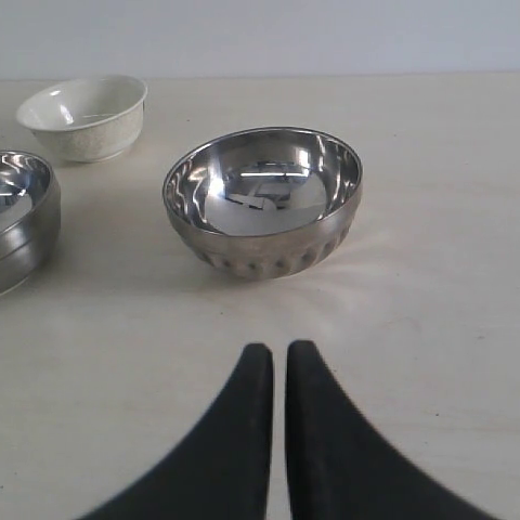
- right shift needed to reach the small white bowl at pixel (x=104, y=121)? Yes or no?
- No
